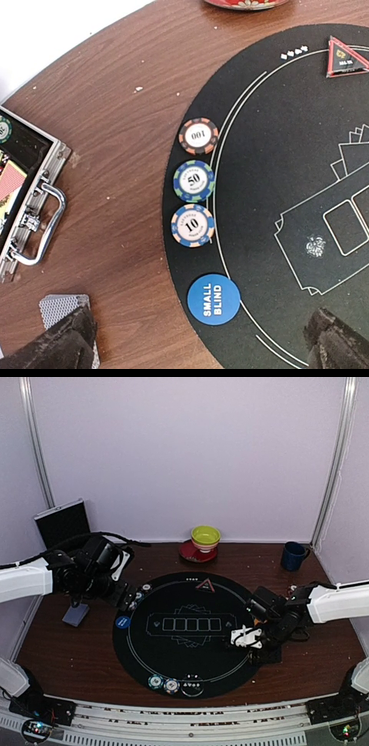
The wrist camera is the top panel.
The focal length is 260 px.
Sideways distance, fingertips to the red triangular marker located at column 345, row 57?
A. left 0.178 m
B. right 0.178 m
B. right 0.178 m

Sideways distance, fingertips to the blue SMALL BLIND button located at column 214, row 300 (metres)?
Right 0.014 m

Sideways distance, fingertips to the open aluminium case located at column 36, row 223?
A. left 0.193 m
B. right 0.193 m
A. left 0.193 m

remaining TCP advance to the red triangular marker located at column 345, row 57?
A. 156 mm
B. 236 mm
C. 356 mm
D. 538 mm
B. 236 mm

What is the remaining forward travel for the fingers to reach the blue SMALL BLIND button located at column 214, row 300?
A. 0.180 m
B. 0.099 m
B. 0.099 m

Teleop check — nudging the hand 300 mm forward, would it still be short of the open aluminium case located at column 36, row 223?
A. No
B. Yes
A. No

